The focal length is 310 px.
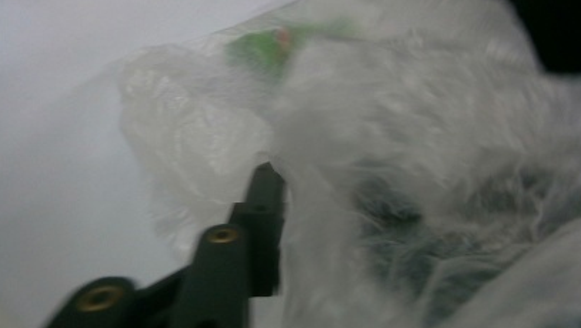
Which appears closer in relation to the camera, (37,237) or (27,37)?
(37,237)

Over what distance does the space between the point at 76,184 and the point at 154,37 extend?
0.376 feet

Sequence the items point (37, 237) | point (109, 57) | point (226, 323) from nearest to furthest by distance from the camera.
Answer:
1. point (226, 323)
2. point (37, 237)
3. point (109, 57)

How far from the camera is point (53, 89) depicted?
0.168 m

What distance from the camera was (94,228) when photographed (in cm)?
14.7

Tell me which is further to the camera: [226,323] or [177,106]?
[177,106]

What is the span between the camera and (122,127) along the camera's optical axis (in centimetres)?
17.2

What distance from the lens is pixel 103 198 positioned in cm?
15.4

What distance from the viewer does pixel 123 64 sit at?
0.192m

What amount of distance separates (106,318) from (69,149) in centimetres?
14.0

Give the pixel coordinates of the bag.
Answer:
(384, 139)

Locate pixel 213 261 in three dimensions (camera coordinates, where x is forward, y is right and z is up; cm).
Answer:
(6.2, -1.5, -2.0)

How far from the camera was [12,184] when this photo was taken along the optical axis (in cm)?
14.1

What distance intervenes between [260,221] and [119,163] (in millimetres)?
122

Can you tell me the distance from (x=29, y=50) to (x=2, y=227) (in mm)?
102

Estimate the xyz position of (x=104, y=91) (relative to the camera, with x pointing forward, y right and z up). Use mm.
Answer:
(180, -108, 42)

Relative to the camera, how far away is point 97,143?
165mm

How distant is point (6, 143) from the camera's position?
148 mm
